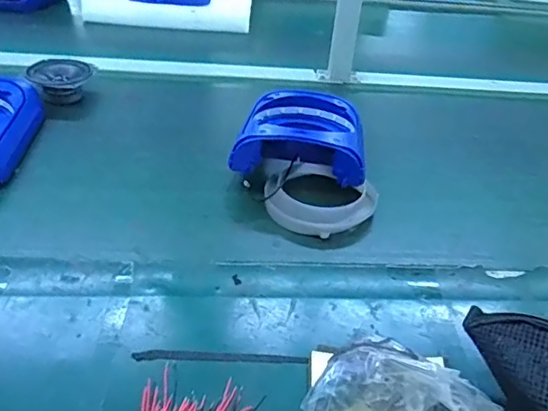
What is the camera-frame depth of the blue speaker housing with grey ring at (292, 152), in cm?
73.4
